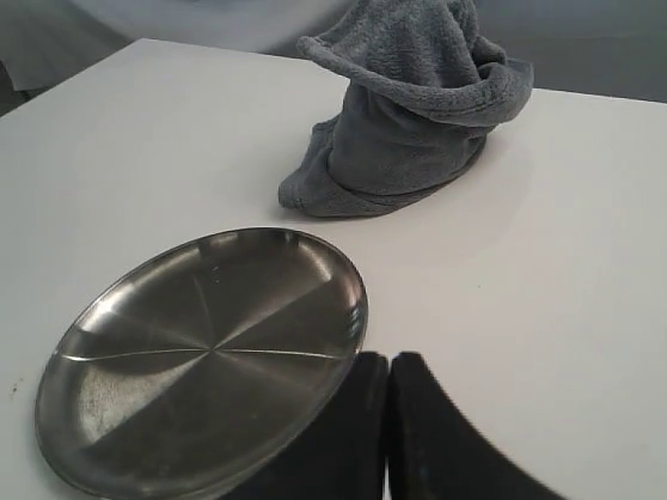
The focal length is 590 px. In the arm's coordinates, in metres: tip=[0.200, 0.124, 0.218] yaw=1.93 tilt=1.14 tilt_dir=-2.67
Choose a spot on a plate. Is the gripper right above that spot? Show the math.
Plate: at (197, 355)
Spot straight below the gripper: below the picture
Gap right in the picture: about -0.202 m
Gap up in the picture: about 0.210 m
Picture right, in the arm's axes = (cos(yaw), sin(yaw)) = (cos(1.93), sin(1.93)) = (-0.352, 0.936)
Picture up, in the arm's axes = (-sin(yaw), cos(yaw)) = (-0.936, -0.352)
Move = gap right * picture right + gap up * picture up = -0.202 * (-0.352, 0.936) + 0.210 * (-0.936, -0.352) = (-0.125, -0.263) m
Target = tip + move = (0.200, 0.124) + (-0.125, -0.263) = (0.075, -0.139) m
Distance to move = sqrt((-0.125)^2 + (-0.263)^2) = 0.291 m
Lined up (within 0.02 m)? 0.291 >= 0.02, so no
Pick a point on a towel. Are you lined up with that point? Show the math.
Towel: at (402, 111)
Spot straight below the gripper: below the picture
Gap right in the picture: about -0.018 m
Gap up in the picture: about 0.376 m
Picture right, in the arm's axes = (cos(yaw), sin(yaw)) = (cos(1.93), sin(1.93)) = (-0.352, 0.936)
Picture up, in the arm's axes = (-sin(yaw), cos(yaw)) = (-0.936, -0.352)
Move = gap right * picture right + gap up * picture up = -0.018 * (-0.352, 0.936) + 0.376 * (-0.936, -0.352) = (-0.346, -0.149) m
Target = tip + move = (0.200, 0.124) + (-0.346, -0.149) = (-0.146, -0.025) m
Distance to move = sqrt((-0.346)^2 + (-0.149)^2) = 0.377 m
Lined up (within 0.02 m)? 0.377 >= 0.02, so no
